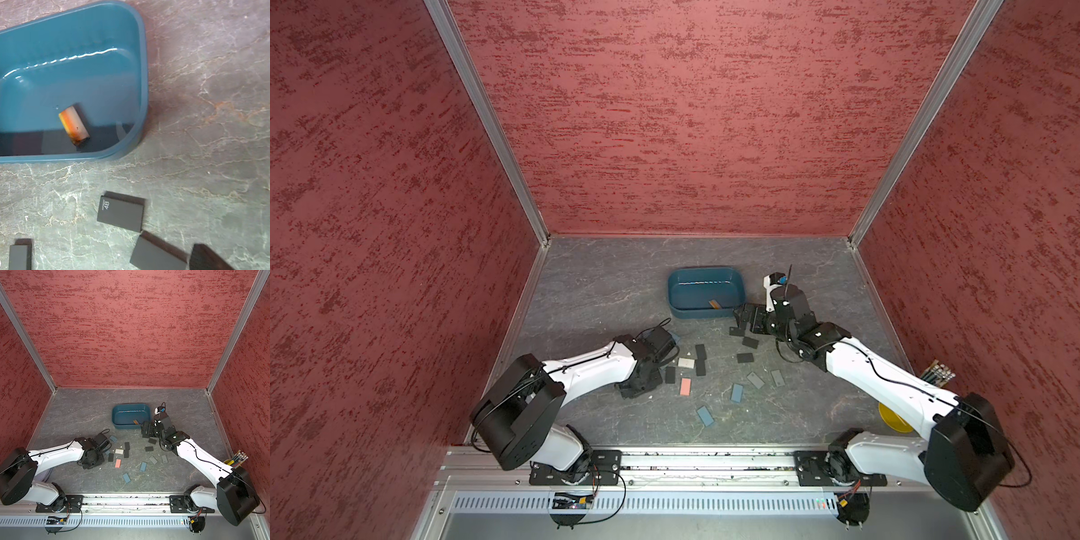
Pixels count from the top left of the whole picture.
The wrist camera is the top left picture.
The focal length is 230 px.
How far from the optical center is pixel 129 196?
0.24 m

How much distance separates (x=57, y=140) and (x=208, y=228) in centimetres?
18.2

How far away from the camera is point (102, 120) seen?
27.0cm

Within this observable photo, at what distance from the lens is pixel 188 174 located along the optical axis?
0.24m

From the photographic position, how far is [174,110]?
266mm

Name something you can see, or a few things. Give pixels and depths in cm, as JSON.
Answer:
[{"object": "flat black eraser", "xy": [121, 213], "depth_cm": 23.2}]

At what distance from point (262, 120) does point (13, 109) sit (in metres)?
0.29

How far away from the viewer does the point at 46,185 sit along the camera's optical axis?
26.0cm

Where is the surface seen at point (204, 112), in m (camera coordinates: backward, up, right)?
(-0.261, 0.022, 0.067)

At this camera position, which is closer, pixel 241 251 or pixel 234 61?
pixel 241 251

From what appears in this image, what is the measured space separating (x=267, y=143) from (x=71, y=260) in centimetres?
21.9

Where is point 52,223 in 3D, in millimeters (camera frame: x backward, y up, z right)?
(-246, -96, -95)

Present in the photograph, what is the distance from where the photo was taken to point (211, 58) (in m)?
0.28

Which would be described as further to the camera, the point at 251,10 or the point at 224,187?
the point at 251,10

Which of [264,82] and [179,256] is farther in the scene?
[264,82]

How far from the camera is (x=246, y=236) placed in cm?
22.4

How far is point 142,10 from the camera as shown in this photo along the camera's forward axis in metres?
0.31

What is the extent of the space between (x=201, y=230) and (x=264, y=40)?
193 millimetres
